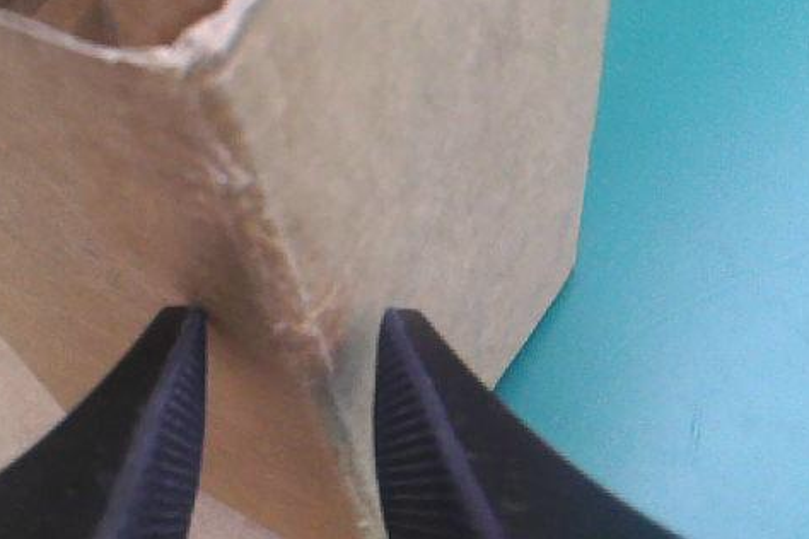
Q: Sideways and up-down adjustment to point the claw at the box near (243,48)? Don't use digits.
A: Zero centimetres to the left and five centimetres up
